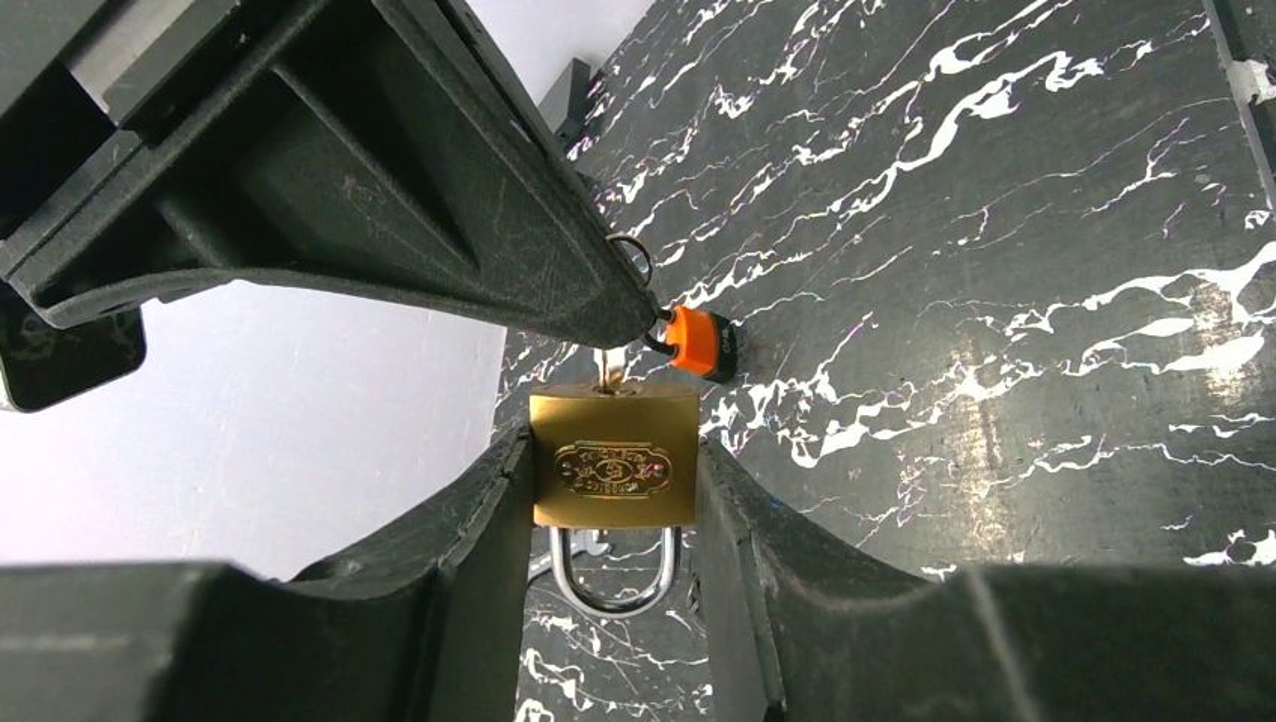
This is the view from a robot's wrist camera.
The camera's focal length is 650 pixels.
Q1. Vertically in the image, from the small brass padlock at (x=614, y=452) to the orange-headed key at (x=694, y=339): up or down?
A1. up

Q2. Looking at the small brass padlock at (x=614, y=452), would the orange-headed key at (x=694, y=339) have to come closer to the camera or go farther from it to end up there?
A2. closer

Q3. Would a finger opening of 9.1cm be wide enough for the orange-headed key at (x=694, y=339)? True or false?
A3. true

